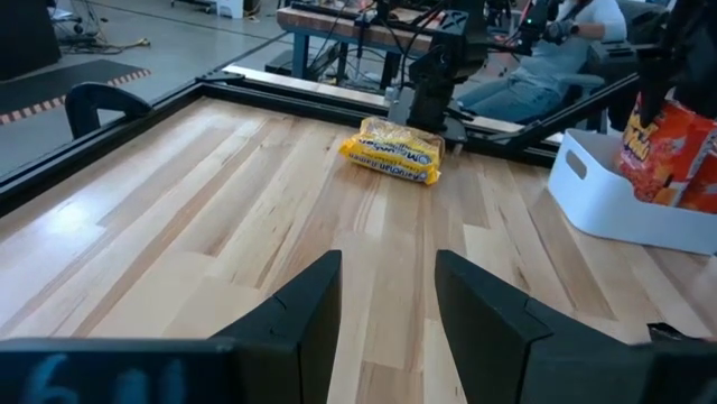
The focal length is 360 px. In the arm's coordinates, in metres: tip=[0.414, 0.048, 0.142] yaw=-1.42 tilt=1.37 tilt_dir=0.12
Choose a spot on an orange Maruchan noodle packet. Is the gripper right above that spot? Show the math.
Orange Maruchan noodle packet: at (666, 147)
Spot straight below the gripper: below the image
Error right in the image ≈ 0.324 m
Error up in the image ≈ 0.276 m
Image right, in the arm's axes = (cos(yaw), sin(yaw)) = (cos(-1.42), sin(-1.42)) = (0.150, -0.989)
Image up, in the arm's axes = (-sin(yaw), cos(yaw)) = (0.989, 0.150)
Move = error right × image right + error up × image up = 0.324 × (0.150, -0.989) + 0.276 × (0.989, 0.150) = (0.322, -0.279) m
Goal = tip + move = (0.414, 0.048) + (0.322, -0.279) = (0.736, -0.231) m
Length of the move = √(0.322² + (-0.279)²) = 0.426 m
Lined up (within 0.02 m)? 0.426 ≥ 0.02, so no
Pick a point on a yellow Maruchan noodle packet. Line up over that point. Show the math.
Yellow Maruchan noodle packet: at (399, 150)
Spot straight below the gripper: below the image
Error right in the image ≈ 0.053 m
Error up in the image ≈ 0.343 m
Image right, in the arm's axes = (cos(yaw), sin(yaw)) = (cos(-1.42), sin(-1.42)) = (0.150, -0.989)
Image up, in the arm's axes = (-sin(yaw), cos(yaw)) = (0.989, 0.150)
Move = error right × image right + error up × image up = 0.053 × (0.150, -0.989) + 0.343 × (0.989, 0.150) = (0.347, -0.001) m
Goal = tip + move = (0.414, 0.048) + (0.347, -0.001) = (0.761, 0.047) m
Length of the move = √(0.347² + (-0.001)²) = 0.347 m
Lined up before the move (within 0.02 m)? 0.347 ≥ 0.02, so no
